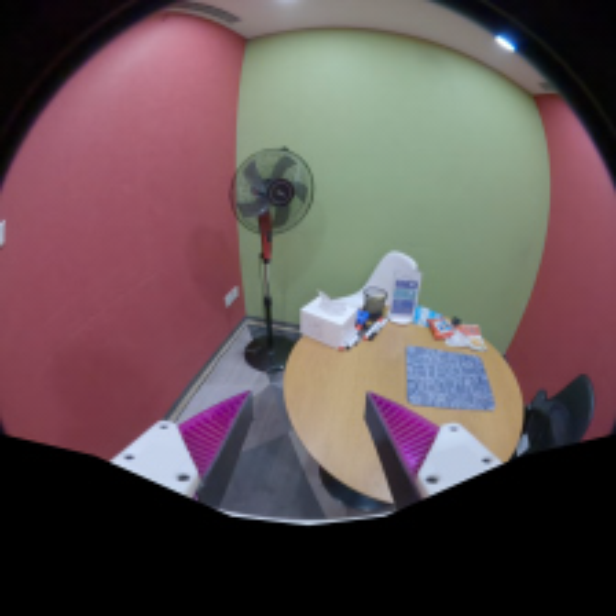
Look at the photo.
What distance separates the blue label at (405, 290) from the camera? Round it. Estimated at 82 cm.
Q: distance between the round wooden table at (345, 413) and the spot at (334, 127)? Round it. My estimate is 153 cm.
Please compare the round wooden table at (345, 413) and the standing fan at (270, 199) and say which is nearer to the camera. Should be the round wooden table.
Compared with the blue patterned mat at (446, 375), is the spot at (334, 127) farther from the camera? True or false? true
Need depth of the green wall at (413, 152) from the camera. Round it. Estimated at 115 cm.
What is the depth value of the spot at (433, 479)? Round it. The camera is 6 cm from the spot at (433, 479).
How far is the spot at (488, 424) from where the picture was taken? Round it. Looks like 45 cm.
